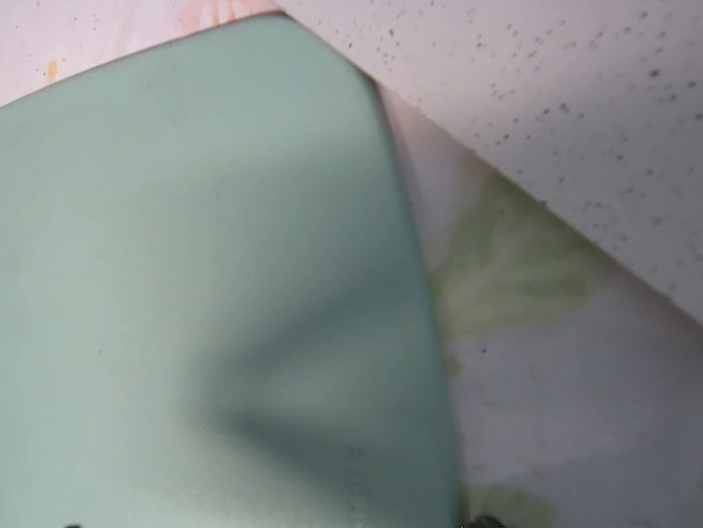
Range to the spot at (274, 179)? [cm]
Roughly 11.4 cm

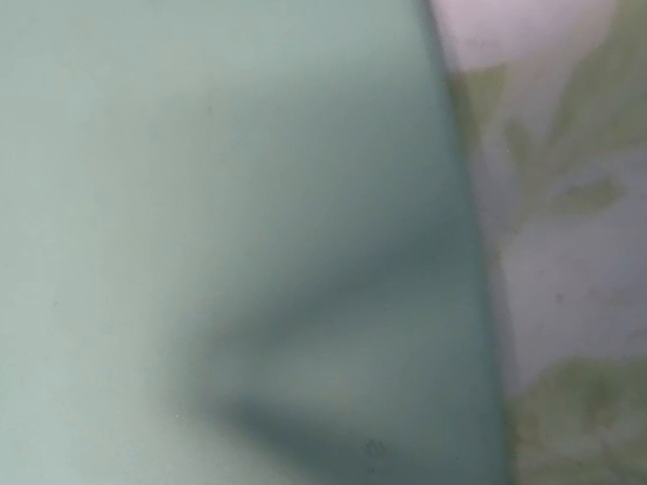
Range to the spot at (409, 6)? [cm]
Roughly 10.2 cm

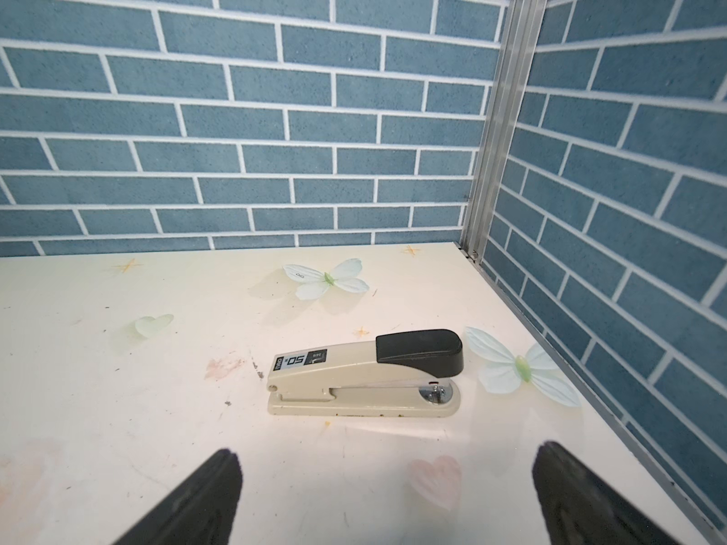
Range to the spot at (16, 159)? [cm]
Roughly 37.5 cm

